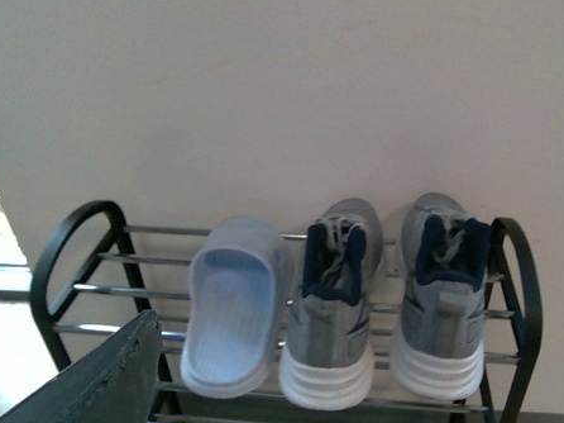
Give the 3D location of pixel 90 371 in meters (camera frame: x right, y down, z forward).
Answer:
(-0.030, 0.025, 0.081)

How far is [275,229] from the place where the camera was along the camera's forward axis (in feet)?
1.954

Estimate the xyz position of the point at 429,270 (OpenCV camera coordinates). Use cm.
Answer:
(12.9, 5.1, 43.0)

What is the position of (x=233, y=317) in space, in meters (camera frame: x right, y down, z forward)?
(-0.046, 0.102, 0.493)

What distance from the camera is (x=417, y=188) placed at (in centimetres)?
59.1

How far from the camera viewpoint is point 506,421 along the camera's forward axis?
454 millimetres

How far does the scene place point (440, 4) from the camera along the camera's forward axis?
0.497 metres

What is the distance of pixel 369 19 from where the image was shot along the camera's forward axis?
519 mm

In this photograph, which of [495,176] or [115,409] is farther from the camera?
[495,176]

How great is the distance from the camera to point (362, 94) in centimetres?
55.7

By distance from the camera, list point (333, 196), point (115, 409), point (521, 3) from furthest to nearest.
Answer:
point (333, 196) → point (521, 3) → point (115, 409)

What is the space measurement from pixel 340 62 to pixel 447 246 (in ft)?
0.774

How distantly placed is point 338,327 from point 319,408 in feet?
0.255

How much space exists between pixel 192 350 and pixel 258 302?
0.075 metres

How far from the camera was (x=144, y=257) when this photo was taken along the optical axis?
0.668 m

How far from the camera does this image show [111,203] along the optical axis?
64.3cm

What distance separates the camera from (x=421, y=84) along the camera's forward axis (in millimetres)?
540

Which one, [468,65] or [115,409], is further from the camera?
[468,65]

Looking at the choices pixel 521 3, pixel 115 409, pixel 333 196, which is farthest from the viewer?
pixel 333 196

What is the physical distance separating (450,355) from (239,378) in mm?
189

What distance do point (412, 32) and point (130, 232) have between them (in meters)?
0.421

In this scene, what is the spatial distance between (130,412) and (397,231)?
1.847 ft

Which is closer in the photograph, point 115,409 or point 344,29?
point 115,409
